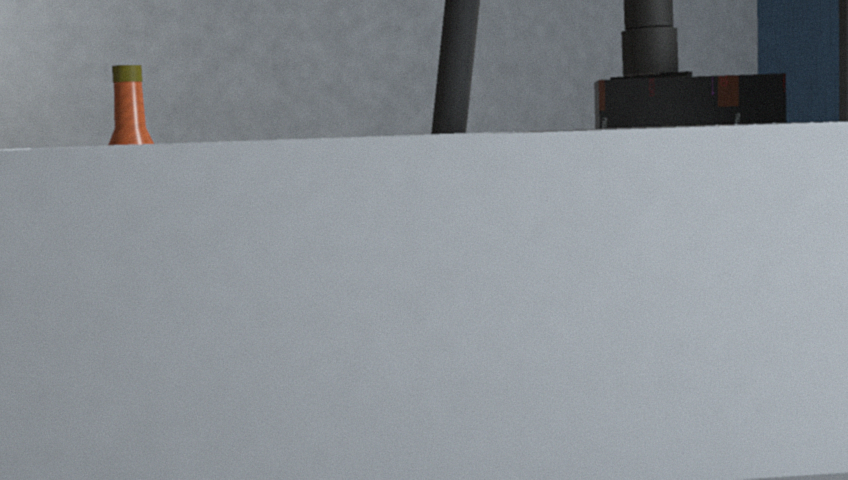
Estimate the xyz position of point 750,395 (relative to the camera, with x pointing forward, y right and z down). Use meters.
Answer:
(0.739, 0.203, 0.097)

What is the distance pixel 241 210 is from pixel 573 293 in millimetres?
205

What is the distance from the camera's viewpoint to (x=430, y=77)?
4123 millimetres

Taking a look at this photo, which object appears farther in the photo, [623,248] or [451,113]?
[451,113]

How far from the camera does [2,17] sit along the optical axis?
336.9 cm

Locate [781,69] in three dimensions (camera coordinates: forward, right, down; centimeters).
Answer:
(484.6, 145.6, -69.5)

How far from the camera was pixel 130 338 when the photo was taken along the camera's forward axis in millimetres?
696

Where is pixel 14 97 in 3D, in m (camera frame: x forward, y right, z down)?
(3.399, -1.170, -0.407)

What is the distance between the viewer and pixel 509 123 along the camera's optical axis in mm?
4309

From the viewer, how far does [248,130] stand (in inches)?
148.84

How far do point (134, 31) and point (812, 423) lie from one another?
3125 millimetres

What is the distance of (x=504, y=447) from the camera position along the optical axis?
2.380ft

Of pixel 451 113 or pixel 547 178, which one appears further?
pixel 451 113

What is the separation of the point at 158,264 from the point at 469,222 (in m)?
0.185

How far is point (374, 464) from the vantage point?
0.718 m

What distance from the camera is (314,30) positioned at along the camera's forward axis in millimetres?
3881

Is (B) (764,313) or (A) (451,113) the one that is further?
(A) (451,113)

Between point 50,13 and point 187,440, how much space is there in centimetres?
299.2

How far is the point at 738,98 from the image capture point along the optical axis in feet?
4.104

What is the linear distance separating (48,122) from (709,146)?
9.916 ft

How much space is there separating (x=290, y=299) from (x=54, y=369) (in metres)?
0.143
